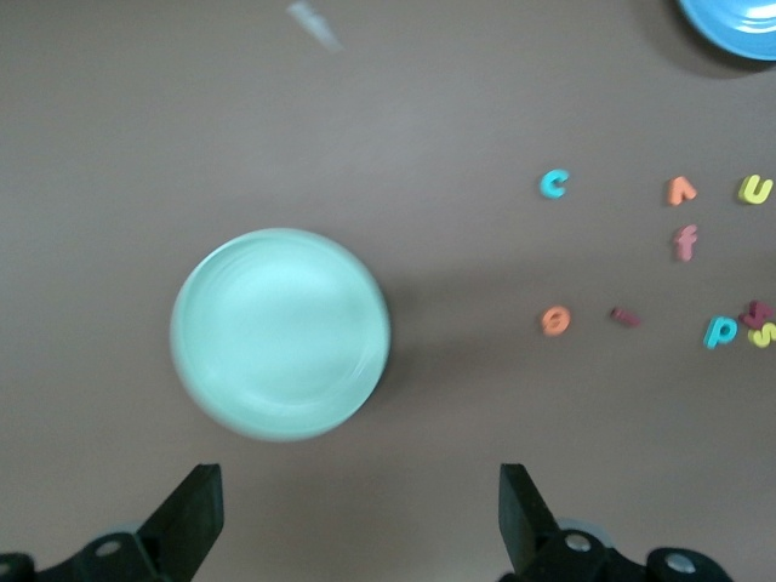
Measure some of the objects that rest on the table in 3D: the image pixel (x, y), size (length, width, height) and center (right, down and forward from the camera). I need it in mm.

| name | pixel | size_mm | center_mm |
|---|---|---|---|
| blue plate | [279, 334] | [197, 192, 24] | [-99, 42, 446] |

